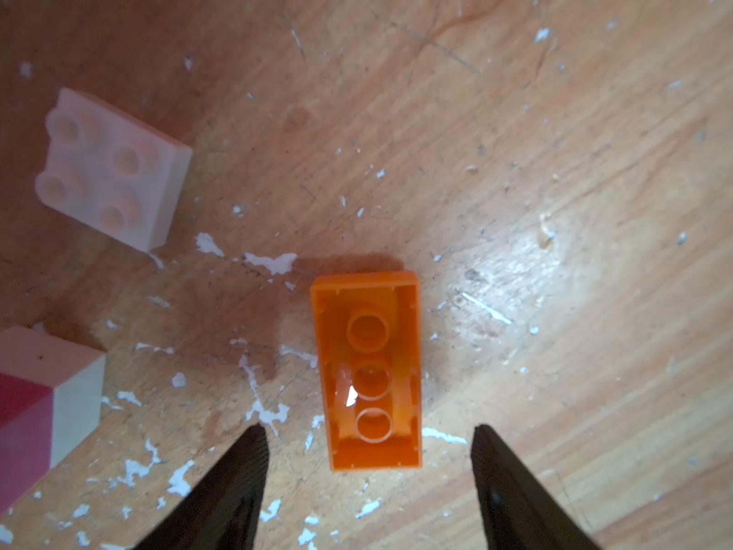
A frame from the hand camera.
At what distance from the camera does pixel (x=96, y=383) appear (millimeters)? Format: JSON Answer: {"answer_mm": 111}
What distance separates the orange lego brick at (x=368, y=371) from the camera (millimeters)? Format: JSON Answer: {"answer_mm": 98}
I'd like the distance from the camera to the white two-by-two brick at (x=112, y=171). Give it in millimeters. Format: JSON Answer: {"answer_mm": 84}
